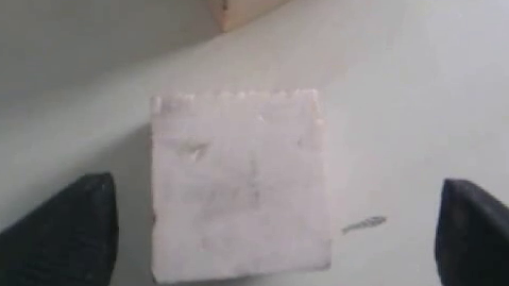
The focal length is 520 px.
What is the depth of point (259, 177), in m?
0.116
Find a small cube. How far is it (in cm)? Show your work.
Pixel: (241, 199)
Edge pixels: (234, 94), (243, 276)
Size in pixels = √((243 - 234)² + (276 - 94)²) = 182 px
Physical size ≈ 3.9 cm
Distance = focal length × physical size / size in pixels = 520 × 3.9 / 182 = 11.1 cm
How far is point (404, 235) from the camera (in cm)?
15.6
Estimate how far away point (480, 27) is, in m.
0.169
